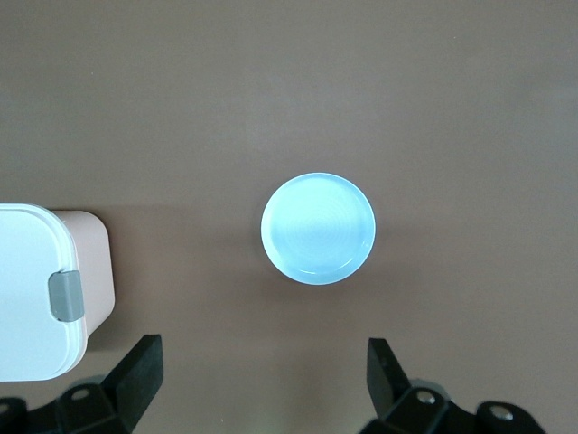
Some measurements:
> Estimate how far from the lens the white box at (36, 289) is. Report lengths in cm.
Around 43.8 cm.
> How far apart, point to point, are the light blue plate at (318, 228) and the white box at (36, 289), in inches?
Around 15.8 in.
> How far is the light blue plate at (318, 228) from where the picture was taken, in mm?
I'd say 579 mm.
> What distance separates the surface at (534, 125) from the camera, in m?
Roughly 0.551 m.
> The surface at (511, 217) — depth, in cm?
Estimated at 57.4 cm.
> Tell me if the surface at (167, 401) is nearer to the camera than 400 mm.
no
